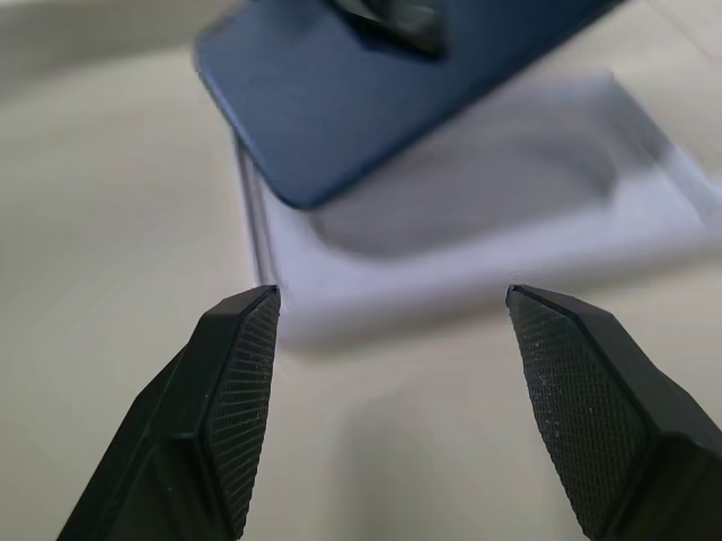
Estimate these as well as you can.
What's the depth to the point at (202, 344)? Answer in a sentence.
=> As far as I can tell, the point at (202, 344) is 2.7 in from the camera.
Is the point at (551, 351) out past 7 in from the camera?
=> no
Let me know the depth of the point at (228, 513). Answer in a sentence.
=> Relative to the camera, the point at (228, 513) sits at a depth of 2.5 in.
Say the depth of the point at (240, 496). Answer in a sentence.
=> Measured from the camera, the point at (240, 496) is 2.7 in away.
